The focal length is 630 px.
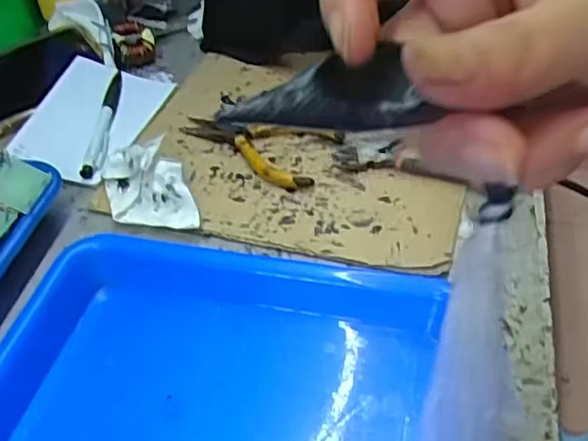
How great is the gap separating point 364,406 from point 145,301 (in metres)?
0.142

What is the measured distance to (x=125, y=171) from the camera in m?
0.449

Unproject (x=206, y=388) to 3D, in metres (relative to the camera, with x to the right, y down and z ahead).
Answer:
(-0.047, 0.091, 0.338)

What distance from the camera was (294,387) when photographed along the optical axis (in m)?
0.336

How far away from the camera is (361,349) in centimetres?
34.4

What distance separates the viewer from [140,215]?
0.438 meters

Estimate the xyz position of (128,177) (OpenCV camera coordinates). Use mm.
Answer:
(-119, -31, 451)

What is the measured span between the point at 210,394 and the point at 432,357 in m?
0.120

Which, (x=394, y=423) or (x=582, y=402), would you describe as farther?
(x=582, y=402)

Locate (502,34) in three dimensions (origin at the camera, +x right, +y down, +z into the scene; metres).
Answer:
(0.047, -0.042, 0.142)

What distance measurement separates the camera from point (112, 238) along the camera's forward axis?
38.8 centimetres

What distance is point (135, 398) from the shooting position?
0.338 meters

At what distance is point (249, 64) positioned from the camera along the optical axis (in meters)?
0.558

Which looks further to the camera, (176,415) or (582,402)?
(582,402)

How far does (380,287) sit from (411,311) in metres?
0.021

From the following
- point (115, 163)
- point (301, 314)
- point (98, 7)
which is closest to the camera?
point (301, 314)

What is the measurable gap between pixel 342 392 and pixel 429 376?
4.6 cm

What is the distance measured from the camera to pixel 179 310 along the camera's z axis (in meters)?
0.367

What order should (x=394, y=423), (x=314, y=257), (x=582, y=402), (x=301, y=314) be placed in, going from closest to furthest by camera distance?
(x=394, y=423) < (x=301, y=314) < (x=314, y=257) < (x=582, y=402)

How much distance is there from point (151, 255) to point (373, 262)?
137 mm

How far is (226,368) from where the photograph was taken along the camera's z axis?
1.130 feet

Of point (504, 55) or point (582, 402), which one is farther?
point (582, 402)

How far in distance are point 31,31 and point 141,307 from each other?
1.326 ft
